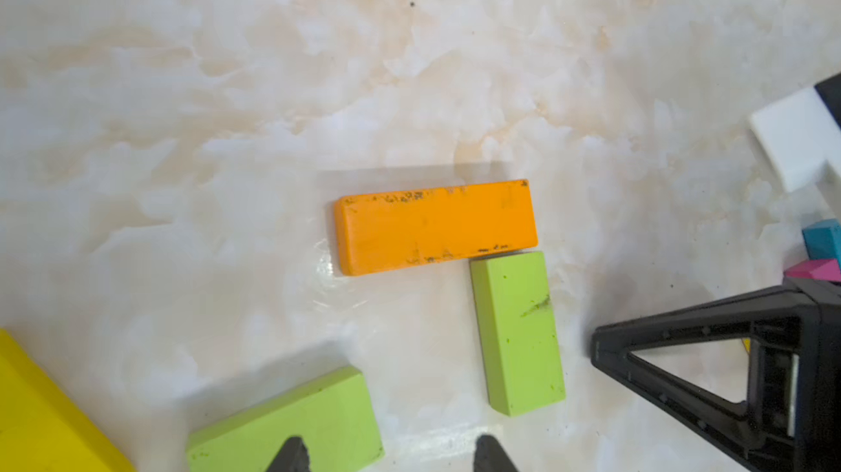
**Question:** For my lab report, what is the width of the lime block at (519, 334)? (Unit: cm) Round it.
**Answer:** About 3 centimetres across.

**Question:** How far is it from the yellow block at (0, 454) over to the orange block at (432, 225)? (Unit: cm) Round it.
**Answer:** ~15 centimetres

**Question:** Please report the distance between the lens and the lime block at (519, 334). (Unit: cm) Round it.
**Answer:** Estimated at 18 centimetres.

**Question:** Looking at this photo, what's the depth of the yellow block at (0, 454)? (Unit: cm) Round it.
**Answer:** About 12 centimetres.

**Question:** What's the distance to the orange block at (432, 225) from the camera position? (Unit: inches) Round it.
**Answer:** It's about 7 inches away.

